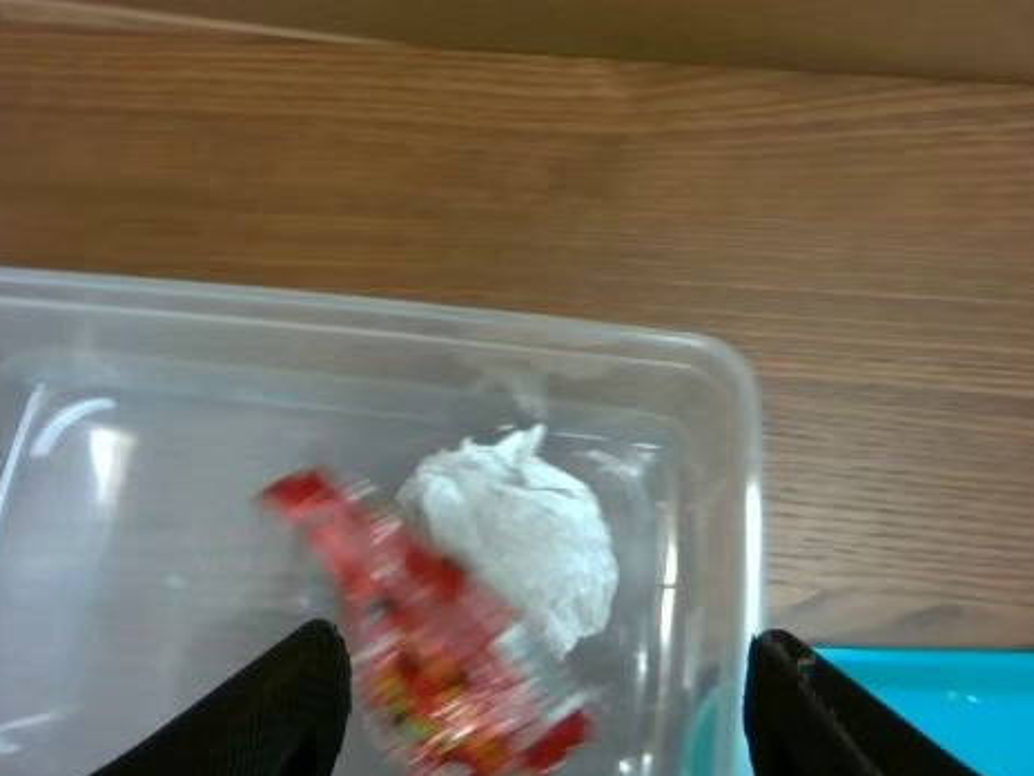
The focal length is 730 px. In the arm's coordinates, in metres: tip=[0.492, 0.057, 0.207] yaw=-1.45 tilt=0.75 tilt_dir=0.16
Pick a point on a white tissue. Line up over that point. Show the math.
White tissue: pixel (506, 511)
Going straight down, the gripper lands at: (567, 637)
Error right in the image ≈ -0.024 m
Error up in the image ≈ 0.045 m
Image right, in the arm's axes = (cos(yaw), sin(yaw)) = (cos(-1.45), sin(-1.45)) = (0.121, -0.993)
Image up, in the arm's axes = (-sin(yaw), cos(yaw)) = (0.993, 0.121)
Move = error right × image right + error up × image up = -0.024 × (0.121, -0.993) + 0.045 × (0.993, 0.121) = (0.042, 0.029) m
Target = tip + move = (0.492, 0.057) + (0.042, 0.029) = (0.534, 0.086) m
Length of the move = √(0.042² + 0.029²) = 0.051 m
Lined up before the move (within 0.02 m)? 0.051 ≥ 0.02, so no
